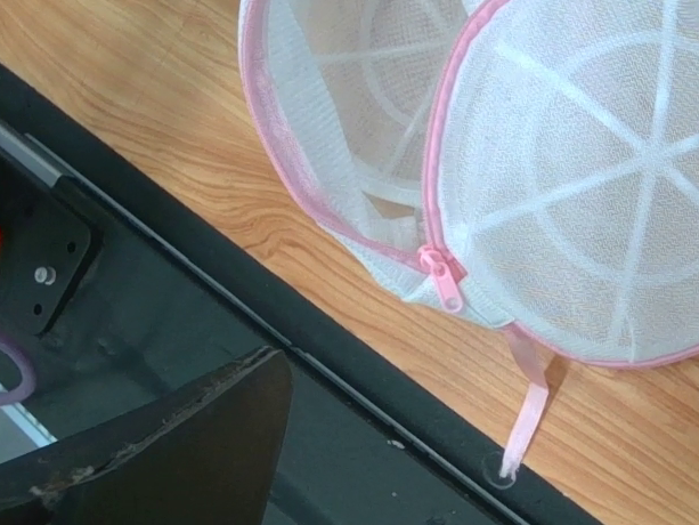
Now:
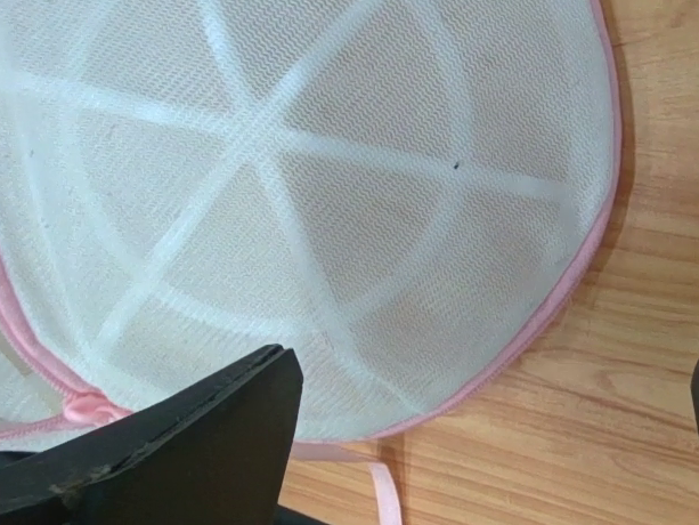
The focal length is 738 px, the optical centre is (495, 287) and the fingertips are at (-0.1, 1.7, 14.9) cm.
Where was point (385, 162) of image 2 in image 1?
out of view
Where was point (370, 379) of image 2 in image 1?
[623, 324]
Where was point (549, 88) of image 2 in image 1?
out of view
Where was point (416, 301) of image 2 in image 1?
[675, 293]
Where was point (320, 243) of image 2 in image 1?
[651, 234]
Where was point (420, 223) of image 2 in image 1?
out of view
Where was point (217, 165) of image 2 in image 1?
[624, 163]
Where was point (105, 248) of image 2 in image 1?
[522, 171]
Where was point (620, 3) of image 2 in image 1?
out of view
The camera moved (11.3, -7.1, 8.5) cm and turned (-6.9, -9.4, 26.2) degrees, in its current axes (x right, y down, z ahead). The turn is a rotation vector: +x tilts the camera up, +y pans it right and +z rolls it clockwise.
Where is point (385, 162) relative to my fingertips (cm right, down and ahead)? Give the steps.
Match in image 1: out of view, so can't triangulate
Depth ~ 15.9 cm
Right of the camera = (x - centre x) * depth / focal length = (385 - 495) * 15.9 / 738 = -2.4 cm
Down from the camera = (y - centre y) * depth / focal length = (162 - 287) * 15.9 / 738 = -2.7 cm
From the fingertips = (right, down, depth) - fingertips = (-2.4, -2.7, 15.9) - (-0.1, 1.7, 14.9) = (-2.3, -4.4, 1.0) cm
Between the fingers? no
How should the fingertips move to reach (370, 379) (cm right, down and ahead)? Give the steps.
Match in image 1: (623, 324)
Lens distortion: small
Corrected for the turn = (623, 324) rotated by (6.9, 9.4, -26.2) degrees = (732, 146)
Parallax in x = 732 - 370 = 362 px
Pixels from centre = 732 - 495 = 237 px
Depth = (focal length * move right - pixels from centre * move ahead) / parallax = (738 * 11.3 - 237 * 8.5) / 362 = (8339.4 - 2014.5) / 362 = 6324.9 / 362 = 17.5 cm
Right of the camera = (x - centre x) * depth / focal length = (370 - 495) * 17.5 / 738 = -3.0 cm
Down from the camera = (y - centre y) * depth / focal length = (379 - 287) * 17.5 / 738 = 2.2 cm
From the fingertips = (right, down, depth) - fingertips = (-3.0, 2.2, 17.5) - (-0.1, 1.7, 14.9) = (-2.9, 0.5, 2.6) cm
Between the fingers? no
